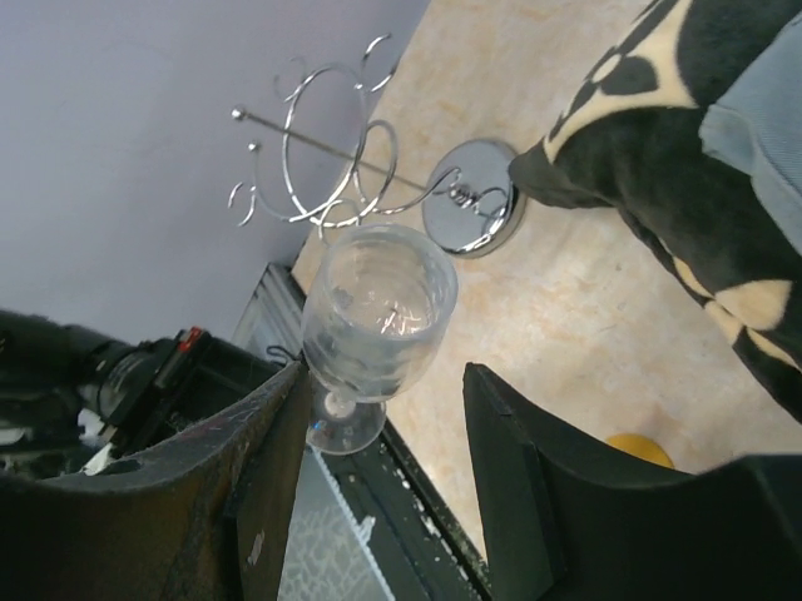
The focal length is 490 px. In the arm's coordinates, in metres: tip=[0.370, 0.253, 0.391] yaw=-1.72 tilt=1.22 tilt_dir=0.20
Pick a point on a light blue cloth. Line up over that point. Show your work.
Light blue cloth: at (749, 130)
Where the gripper would land: (690, 396)
Gap right in the image ≈ 0.087 m
Gap up in the image ≈ 0.109 m
Image right, in the arm's axes = (cos(yaw), sin(yaw)) = (cos(-1.72), sin(-1.72)) = (-0.149, -0.989)
Image up, in the arm's axes = (-sin(yaw), cos(yaw)) = (0.989, -0.149)
Move = gap right × image right + gap up × image up = 0.087 × (-0.149, -0.989) + 0.109 × (0.989, -0.149) = (0.095, -0.102) m
Goal = tip + move = (0.370, 0.253) + (0.095, -0.102) = (0.465, 0.151) m
Distance to move = √(0.095² + (-0.102)²) = 0.139 m
Lined up already (within 0.02 m)? 0.139 ≥ 0.02, so no
